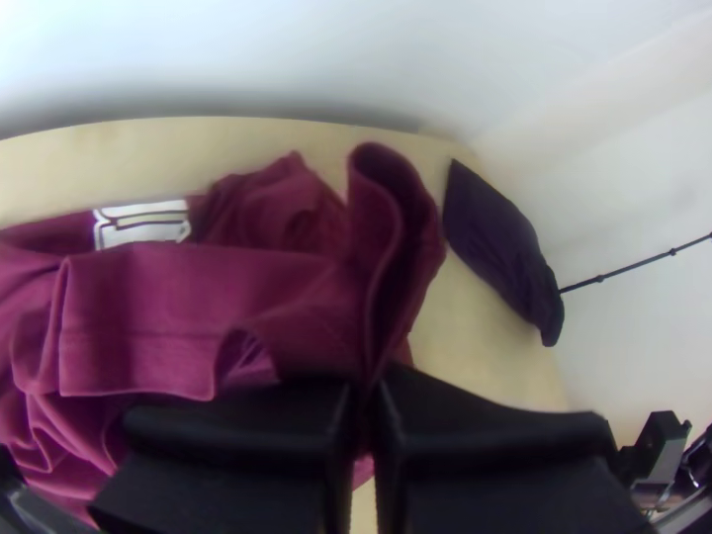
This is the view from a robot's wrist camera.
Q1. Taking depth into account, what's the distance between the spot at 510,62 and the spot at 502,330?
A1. 19.5 inches.

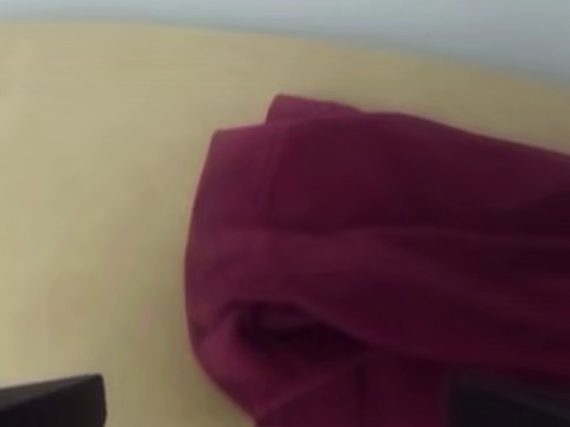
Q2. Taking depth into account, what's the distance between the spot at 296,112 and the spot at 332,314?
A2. 3.9 inches.

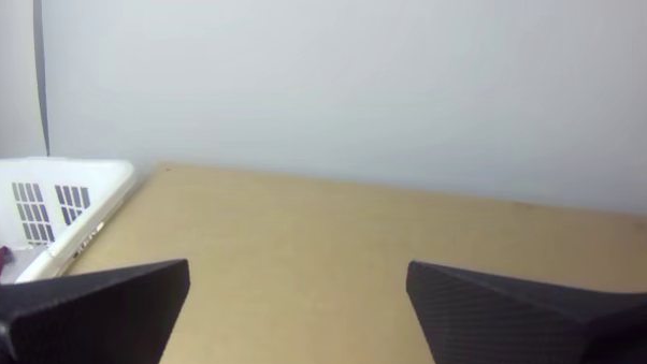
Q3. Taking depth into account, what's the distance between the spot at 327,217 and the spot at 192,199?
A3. 7.1 inches.

